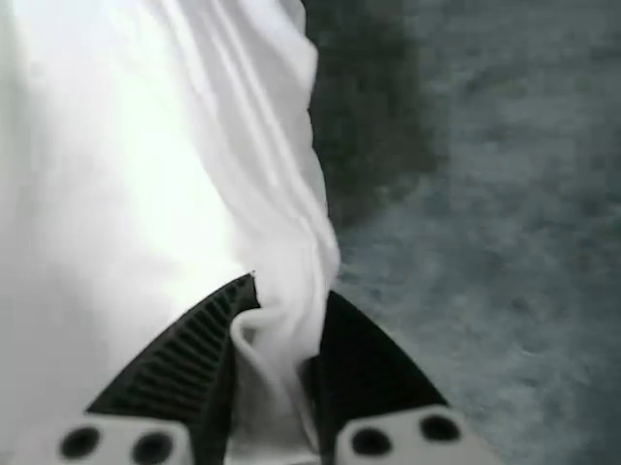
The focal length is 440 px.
the spot at pixel (364, 215) z-depth: 5.8 inches
the spot at pixel (233, 373) depth from viewpoint: 3.9 inches
the spot at pixel (559, 209) depth: 5.7 inches
the spot at pixel (173, 146) distance from viewpoint: 5.1 inches
